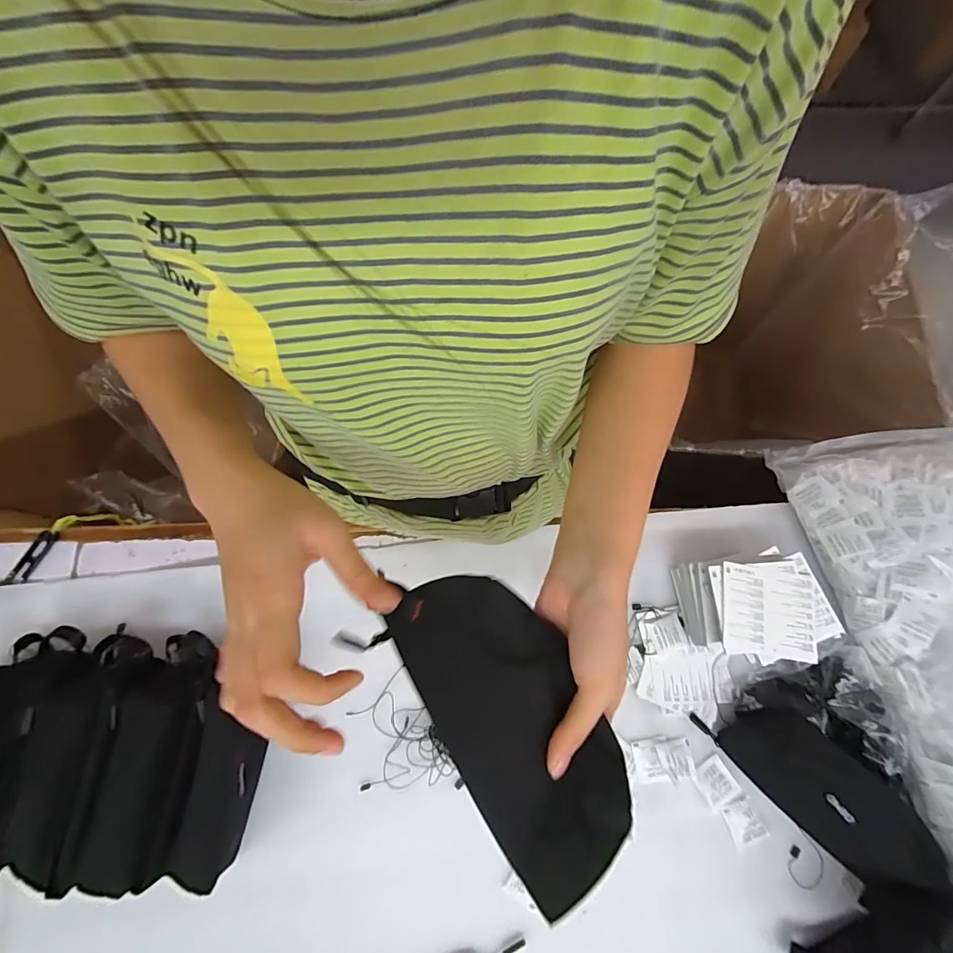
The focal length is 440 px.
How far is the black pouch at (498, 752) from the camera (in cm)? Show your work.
Edges: (402, 590), (609, 868)
Actual size ≈ 21.1 cm
Apparent size = √((609 − 402)² + (868 − 590)²) = 347 px
Distance = focal length × actual size ÷ apparent size = 440 × 21.1 ÷ 347 = 26.8 cm
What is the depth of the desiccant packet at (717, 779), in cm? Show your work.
Edges: (702, 762), (730, 803)
Actual size ≈ 5.4 cm
Apparent size = √((730 − 702)² + (803 − 762)²) = 50 px
Distance = focal length × actual size ÷ apparent size = 440 × 5.4 ÷ 50 = 47.5 cm
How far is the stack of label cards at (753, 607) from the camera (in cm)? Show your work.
Edges: (677, 605), (832, 605)
Actual size ≈ 17.4 cm
Apparent size = 832 − 677 = 155 px
Distance = focal length × actual size ÷ apparent size = 440 × 17.4 ÷ 155 = 49.4 cm
